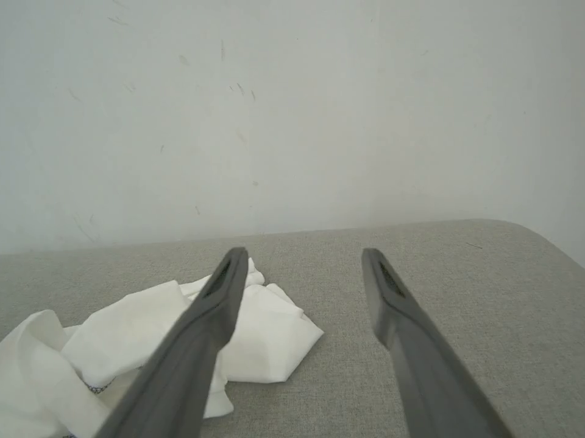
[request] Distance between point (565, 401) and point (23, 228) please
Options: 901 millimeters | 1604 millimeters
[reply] 901 millimeters
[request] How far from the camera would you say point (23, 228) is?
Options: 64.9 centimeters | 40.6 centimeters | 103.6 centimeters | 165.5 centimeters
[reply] 64.9 centimeters
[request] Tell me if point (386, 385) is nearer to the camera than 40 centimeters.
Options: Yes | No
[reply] Yes
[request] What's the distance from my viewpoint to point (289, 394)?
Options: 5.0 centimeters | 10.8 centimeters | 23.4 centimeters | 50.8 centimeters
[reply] 23.4 centimeters
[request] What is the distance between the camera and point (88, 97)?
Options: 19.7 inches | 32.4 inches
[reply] 19.7 inches
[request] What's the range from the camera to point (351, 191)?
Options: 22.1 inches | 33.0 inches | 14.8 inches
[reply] 22.1 inches
